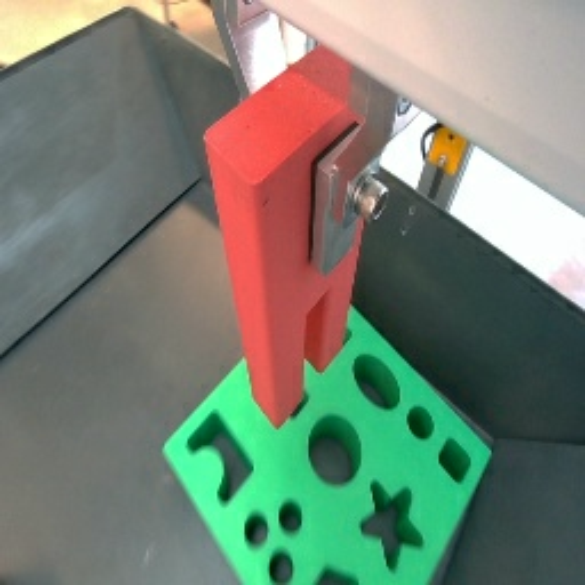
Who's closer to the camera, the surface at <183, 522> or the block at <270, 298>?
The block at <270, 298>, by the look of it.

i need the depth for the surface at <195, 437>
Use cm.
Close to 35.9 cm.

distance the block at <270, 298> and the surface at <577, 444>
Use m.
Around 0.371 m.

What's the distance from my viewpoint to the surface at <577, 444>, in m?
That's 0.345 m.

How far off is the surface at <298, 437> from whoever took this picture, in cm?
Close to 35.2 cm.

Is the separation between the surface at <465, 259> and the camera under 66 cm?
yes

